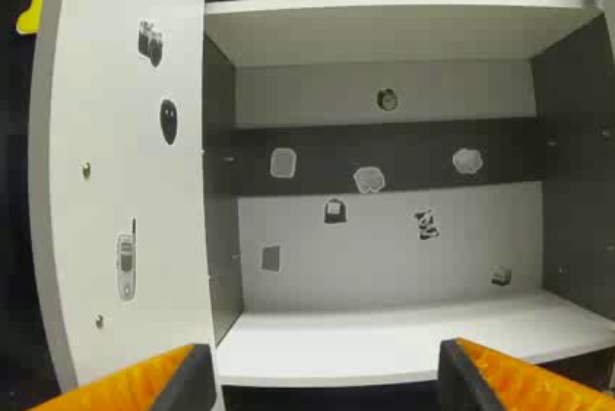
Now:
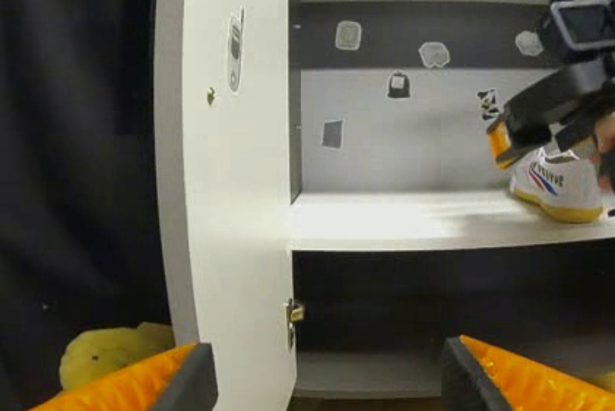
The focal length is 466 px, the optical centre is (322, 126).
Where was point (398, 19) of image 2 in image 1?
[332, 144]
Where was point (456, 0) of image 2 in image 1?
[391, 121]
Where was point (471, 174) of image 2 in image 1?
[408, 294]
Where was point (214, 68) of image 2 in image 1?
[98, 292]
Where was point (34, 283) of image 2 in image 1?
out of view
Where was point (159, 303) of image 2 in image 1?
hidden
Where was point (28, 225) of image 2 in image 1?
out of view
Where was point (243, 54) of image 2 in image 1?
[136, 254]
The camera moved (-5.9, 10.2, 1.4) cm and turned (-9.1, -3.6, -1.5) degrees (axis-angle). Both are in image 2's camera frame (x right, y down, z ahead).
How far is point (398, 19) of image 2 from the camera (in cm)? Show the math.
In image 1: (332, 144)
Lens distortion: too large to triangulate
Estimated depth ≈ 71.3 cm
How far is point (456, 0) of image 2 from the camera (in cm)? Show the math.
In image 1: (391, 121)
Lens distortion: too large to triangulate
Estimated depth ≈ 70.4 cm
